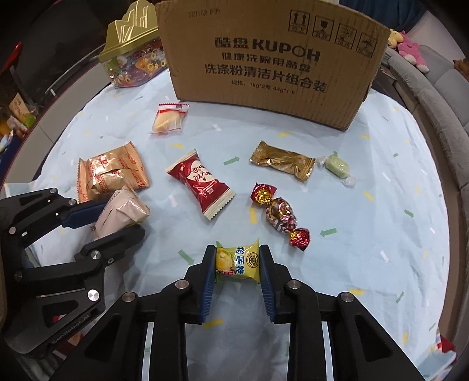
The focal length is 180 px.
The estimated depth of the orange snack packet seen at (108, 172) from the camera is 5 in.
